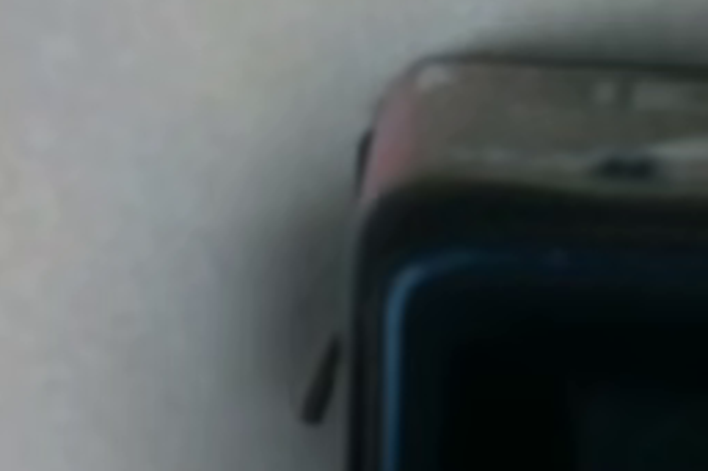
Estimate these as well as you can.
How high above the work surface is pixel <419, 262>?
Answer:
about 78 millimeters
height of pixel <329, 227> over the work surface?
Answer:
about 0 millimeters
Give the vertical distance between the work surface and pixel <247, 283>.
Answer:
about 0 millimeters
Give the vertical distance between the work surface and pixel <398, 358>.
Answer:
about 78 millimeters
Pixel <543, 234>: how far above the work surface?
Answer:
about 78 millimeters
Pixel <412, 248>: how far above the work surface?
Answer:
about 77 millimeters
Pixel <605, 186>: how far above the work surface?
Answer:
about 75 millimeters
